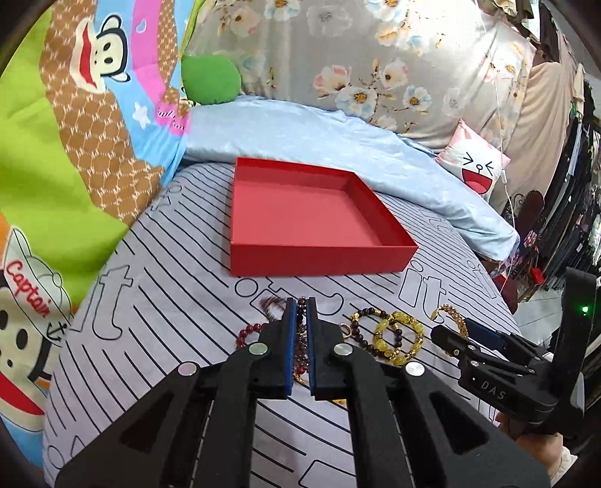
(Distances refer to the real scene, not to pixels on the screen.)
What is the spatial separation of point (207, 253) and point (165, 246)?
0.056 metres

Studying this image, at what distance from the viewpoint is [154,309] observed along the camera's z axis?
0.189 metres

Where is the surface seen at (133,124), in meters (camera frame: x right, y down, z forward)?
(-0.313, -0.225, 0.305)

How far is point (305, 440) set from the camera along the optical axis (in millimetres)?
135

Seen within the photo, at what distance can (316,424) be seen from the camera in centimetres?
14.8

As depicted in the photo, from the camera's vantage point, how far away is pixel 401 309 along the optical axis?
10.39 inches

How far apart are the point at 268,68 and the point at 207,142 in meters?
0.784

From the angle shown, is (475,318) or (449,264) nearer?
(475,318)

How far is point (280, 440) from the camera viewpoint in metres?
0.131

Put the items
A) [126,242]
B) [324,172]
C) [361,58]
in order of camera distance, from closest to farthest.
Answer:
[126,242] < [324,172] < [361,58]

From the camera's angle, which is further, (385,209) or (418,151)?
(418,151)

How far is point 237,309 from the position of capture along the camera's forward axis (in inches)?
8.60

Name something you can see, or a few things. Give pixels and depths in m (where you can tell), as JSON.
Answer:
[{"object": "cartoon monkey blanket", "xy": [75, 131]}, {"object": "dark purple bead string", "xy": [301, 312]}, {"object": "empty red box", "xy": [301, 210], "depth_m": 0.380}]

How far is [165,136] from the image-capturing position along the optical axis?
1.322 ft

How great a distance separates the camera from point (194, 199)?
1.114ft

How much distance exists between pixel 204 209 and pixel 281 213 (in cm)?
12.1

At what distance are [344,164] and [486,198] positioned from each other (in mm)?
963

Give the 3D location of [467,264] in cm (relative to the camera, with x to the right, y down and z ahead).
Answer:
(34.2, 4.1, 38.4)
